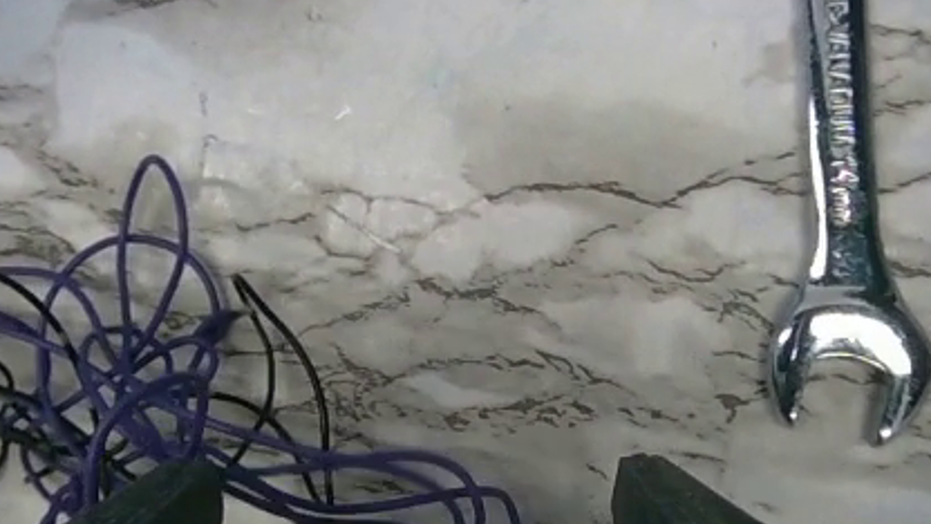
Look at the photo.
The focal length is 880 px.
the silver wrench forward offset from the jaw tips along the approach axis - 0.031 meters
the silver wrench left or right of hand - right
